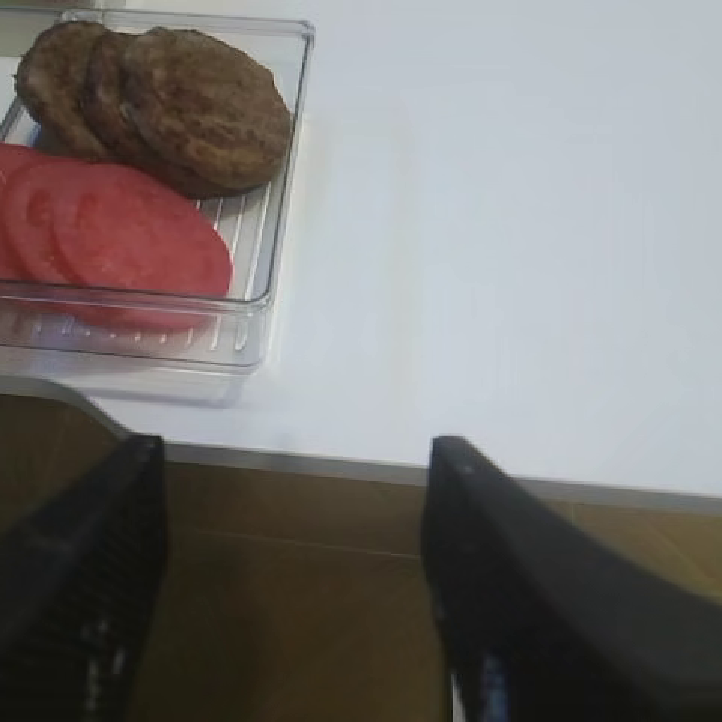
Determine the axial distance between the fingertips and the patty located at column 206, row 106. -> approximately 27.0 centimeters
am i left of the patty located at column 206, row 106 -> no
What is the up/down distance the TCP must travel in the tool frame to align with the patty located at column 206, row 106? -> up: 4.1 centimeters
